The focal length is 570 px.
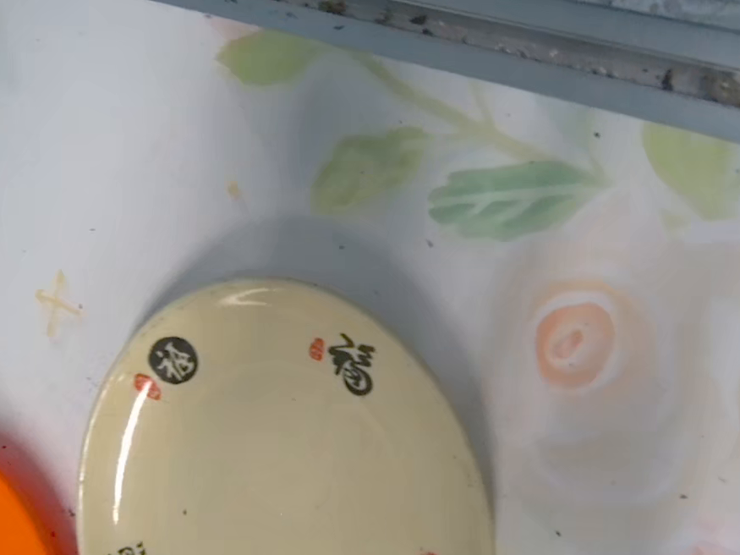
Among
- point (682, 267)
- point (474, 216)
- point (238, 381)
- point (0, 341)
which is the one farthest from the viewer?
point (0, 341)

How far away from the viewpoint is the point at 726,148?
15.1 cm

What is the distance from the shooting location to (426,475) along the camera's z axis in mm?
169

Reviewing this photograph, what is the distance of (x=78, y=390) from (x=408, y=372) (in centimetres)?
14.8

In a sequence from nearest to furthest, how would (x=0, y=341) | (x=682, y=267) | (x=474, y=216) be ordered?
(x=682, y=267) → (x=474, y=216) → (x=0, y=341)

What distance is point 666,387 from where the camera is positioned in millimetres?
149

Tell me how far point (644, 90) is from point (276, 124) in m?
0.12

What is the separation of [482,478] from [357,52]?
13.3 cm

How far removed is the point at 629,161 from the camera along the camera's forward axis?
6.24 inches

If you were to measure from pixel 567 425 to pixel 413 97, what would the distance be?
0.340ft

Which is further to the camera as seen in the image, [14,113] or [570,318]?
[14,113]

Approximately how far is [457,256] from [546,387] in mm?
44

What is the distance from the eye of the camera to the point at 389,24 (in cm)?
21.9

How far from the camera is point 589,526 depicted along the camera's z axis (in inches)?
6.03

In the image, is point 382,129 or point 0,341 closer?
point 382,129

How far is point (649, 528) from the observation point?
0.15m

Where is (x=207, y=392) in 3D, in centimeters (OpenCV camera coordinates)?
(-5.8, 4.0, 20.4)

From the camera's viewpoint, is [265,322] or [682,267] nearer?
[682,267]

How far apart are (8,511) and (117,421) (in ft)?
0.23

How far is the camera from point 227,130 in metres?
0.21

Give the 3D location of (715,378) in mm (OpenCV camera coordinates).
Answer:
(89, 25, 145)

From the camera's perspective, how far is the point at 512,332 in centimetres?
16.6

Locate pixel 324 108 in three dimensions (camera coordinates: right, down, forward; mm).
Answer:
(-15, -51, 198)
